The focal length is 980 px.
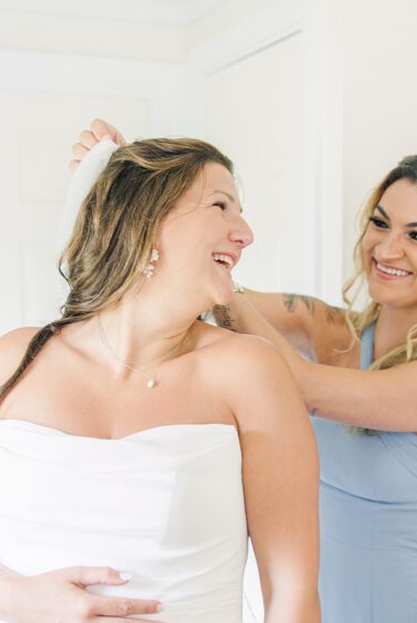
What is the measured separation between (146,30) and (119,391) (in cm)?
191

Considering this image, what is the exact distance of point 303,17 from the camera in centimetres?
227

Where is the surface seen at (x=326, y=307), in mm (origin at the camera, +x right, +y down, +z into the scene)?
(238, -8, 1996)

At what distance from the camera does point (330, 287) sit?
2222mm

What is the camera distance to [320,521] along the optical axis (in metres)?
1.89

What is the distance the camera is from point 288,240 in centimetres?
245

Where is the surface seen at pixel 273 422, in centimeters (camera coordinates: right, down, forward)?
(9, 15, 128)

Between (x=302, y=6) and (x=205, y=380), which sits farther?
(x=302, y=6)

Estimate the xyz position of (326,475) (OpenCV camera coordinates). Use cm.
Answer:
(22, 31, 184)

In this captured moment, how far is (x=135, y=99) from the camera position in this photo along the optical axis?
302 cm

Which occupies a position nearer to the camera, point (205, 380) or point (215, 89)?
point (205, 380)

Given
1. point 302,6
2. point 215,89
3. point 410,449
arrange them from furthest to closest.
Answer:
point 215,89, point 302,6, point 410,449

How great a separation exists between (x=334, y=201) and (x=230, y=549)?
1.10m

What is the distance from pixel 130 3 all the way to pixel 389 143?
3.48 ft

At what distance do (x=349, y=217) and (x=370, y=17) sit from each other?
0.43 meters

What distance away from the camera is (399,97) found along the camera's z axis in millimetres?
2231

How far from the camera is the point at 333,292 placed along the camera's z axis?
2225 millimetres

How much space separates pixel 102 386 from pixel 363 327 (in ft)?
2.53

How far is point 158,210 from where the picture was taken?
4.39ft

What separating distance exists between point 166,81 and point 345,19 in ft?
3.08

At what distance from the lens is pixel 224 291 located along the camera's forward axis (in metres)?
1.35

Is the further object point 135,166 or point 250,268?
point 250,268

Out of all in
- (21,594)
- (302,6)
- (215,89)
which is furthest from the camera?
(215,89)
